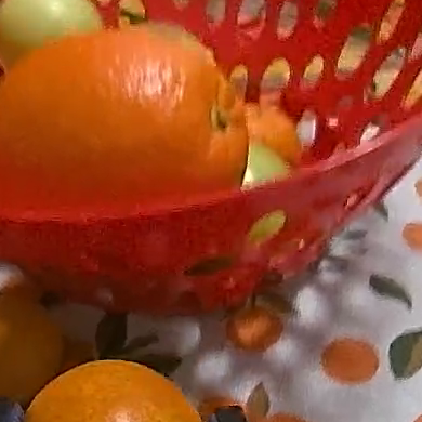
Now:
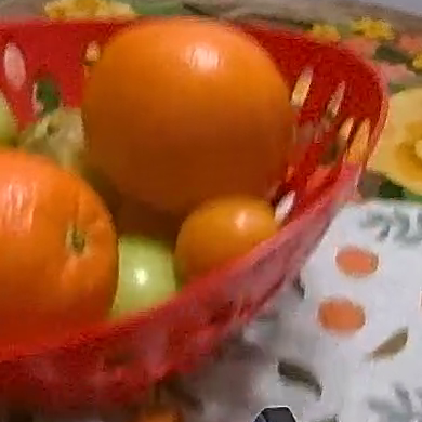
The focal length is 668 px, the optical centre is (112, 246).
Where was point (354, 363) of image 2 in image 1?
out of view
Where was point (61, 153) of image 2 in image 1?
hidden
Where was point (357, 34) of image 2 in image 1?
hidden
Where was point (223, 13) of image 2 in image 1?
out of view
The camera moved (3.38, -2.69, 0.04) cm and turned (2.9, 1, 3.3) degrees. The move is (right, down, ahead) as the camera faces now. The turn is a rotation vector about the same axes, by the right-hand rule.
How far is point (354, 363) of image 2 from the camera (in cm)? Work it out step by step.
Same point in image 1: out of view, so can't triangulate
Estimated depth ≈ 24.6 cm
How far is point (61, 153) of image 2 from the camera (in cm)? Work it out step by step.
Same point in image 1: hidden, so can't triangulate
Estimated depth ≈ 28.5 cm
